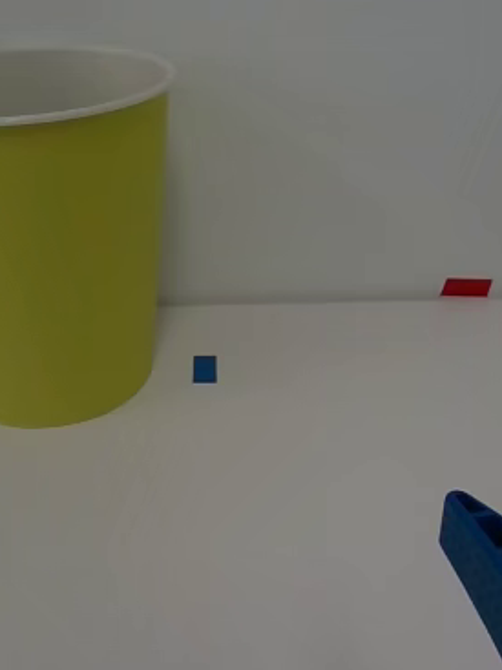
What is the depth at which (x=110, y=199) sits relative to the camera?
419 millimetres

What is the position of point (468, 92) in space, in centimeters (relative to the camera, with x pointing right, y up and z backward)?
(17.2, 19.3, -58.4)

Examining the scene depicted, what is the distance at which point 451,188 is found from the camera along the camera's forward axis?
0.631 m

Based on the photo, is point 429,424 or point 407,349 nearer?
point 429,424

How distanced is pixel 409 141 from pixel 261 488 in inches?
12.46

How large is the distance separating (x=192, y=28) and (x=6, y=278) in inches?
9.71

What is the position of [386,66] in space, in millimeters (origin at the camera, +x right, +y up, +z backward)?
(104, 209, -564)

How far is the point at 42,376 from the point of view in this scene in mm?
473

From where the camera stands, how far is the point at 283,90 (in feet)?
1.854

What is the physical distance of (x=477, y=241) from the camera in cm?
66.3

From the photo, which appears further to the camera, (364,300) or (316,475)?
(364,300)

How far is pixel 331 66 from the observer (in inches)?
21.99

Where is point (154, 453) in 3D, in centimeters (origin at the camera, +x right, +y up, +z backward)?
(-6.6, -8.0, -48.7)

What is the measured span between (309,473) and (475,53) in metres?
0.348

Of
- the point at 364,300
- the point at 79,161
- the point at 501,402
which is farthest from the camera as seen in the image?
the point at 364,300

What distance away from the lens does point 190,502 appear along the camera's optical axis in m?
0.451

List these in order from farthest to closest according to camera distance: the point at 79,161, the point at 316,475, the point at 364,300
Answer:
1. the point at 364,300
2. the point at 316,475
3. the point at 79,161

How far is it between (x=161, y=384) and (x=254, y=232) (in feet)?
0.547

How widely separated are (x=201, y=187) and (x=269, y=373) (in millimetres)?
167

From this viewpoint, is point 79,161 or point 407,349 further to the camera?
point 407,349

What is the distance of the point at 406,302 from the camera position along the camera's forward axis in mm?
682

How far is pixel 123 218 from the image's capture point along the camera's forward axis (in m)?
0.437

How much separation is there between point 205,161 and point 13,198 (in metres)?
0.234
